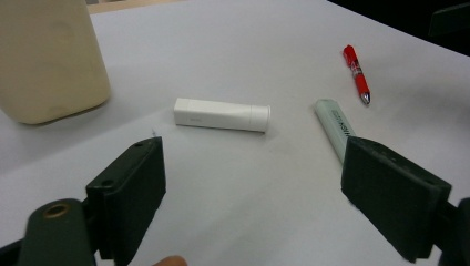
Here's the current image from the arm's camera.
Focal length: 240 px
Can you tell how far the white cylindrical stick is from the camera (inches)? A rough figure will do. 9 inches.
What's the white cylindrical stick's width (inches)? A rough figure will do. 1 inch.
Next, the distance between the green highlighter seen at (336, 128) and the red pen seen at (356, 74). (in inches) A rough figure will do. 5 inches.
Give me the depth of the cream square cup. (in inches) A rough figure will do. 7 inches.
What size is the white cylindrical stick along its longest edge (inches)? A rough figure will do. 3 inches.
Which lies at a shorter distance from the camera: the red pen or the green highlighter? The green highlighter.
